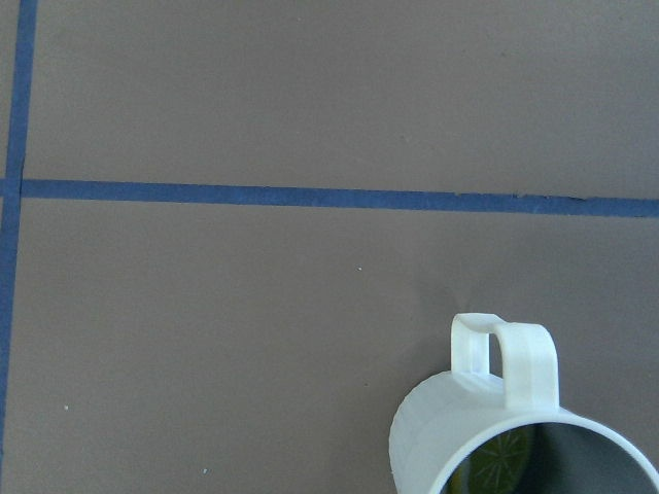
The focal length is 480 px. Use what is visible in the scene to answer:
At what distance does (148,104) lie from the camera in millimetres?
259

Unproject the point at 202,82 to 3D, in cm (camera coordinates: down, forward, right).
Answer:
(-9.1, 26.0, -6.9)

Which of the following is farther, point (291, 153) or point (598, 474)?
point (291, 153)

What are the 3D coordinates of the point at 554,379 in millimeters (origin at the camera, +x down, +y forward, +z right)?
(46, 171, 80)

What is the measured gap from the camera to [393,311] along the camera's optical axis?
25.2 cm

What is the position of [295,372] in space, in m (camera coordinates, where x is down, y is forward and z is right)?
(0.064, 0.250, -0.018)

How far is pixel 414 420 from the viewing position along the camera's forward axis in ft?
0.704

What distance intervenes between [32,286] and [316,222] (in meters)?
0.154

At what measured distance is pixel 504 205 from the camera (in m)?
0.255

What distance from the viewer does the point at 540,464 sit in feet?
0.738

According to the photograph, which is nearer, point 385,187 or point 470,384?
point 470,384

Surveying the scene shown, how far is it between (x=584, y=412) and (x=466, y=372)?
7.0 cm

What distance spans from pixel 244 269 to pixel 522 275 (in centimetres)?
14.7

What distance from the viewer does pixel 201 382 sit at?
25.0 centimetres

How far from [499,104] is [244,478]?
23.9 cm

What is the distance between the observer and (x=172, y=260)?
10.00 inches

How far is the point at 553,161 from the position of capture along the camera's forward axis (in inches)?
10.08

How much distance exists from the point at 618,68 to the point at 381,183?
0.144m

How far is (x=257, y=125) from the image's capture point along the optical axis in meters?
0.258

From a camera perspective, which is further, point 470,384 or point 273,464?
point 273,464

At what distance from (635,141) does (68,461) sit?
34.4cm
